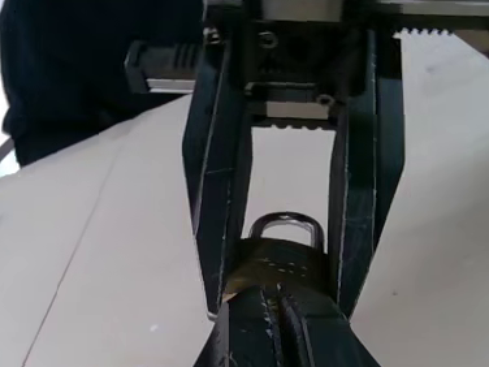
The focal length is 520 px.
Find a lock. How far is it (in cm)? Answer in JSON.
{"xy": [268, 263], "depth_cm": 10.9}
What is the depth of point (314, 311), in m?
0.077
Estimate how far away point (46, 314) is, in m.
0.389
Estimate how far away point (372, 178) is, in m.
0.115
